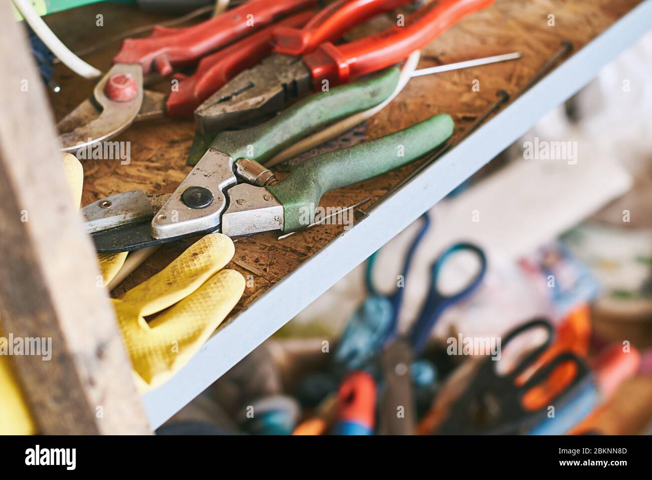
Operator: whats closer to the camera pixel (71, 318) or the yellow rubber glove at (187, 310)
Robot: Pixel (71, 318).
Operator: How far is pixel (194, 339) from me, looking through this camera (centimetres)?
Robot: 48.5 cm.
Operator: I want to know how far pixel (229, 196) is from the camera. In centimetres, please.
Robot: 53.6 cm.
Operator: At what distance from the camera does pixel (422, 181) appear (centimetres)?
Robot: 56.2 cm.
